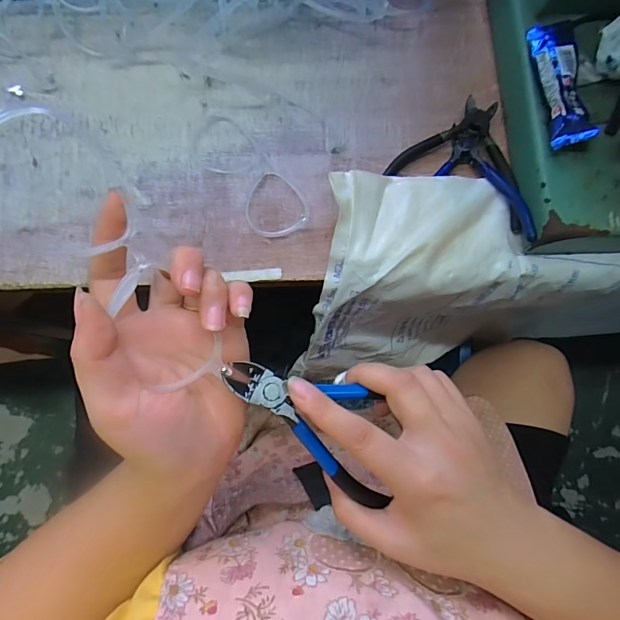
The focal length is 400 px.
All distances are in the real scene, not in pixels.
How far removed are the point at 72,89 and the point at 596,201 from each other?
462mm

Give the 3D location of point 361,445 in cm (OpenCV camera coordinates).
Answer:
(2.5, 6.6, 19.4)

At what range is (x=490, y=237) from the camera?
33.8 centimetres

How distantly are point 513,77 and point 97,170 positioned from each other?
378 mm

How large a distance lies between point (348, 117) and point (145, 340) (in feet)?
0.93

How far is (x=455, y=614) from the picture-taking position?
210mm

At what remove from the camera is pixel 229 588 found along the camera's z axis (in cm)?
21.1

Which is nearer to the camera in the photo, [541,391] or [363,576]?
[363,576]

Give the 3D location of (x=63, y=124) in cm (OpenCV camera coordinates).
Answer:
(-22.5, -16.9, 36.5)

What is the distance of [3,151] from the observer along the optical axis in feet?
1.18

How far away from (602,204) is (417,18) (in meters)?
0.25

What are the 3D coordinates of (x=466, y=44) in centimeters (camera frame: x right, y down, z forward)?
(15.1, -25.6, 38.5)

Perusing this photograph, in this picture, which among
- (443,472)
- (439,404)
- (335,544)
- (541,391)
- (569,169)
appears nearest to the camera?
(443,472)

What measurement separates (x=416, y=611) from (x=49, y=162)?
1.414ft

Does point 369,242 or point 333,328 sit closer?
point 369,242

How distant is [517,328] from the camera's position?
2.106 feet

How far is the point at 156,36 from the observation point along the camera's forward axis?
1.246 ft

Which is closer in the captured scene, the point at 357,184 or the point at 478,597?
the point at 478,597

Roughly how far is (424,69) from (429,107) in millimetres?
43

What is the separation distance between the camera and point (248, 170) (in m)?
0.36

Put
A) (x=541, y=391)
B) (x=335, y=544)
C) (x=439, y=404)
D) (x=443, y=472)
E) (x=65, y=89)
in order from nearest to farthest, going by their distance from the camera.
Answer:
(x=443, y=472), (x=439, y=404), (x=335, y=544), (x=65, y=89), (x=541, y=391)

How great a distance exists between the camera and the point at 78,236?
342 millimetres

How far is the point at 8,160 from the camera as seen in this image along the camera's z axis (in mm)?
357
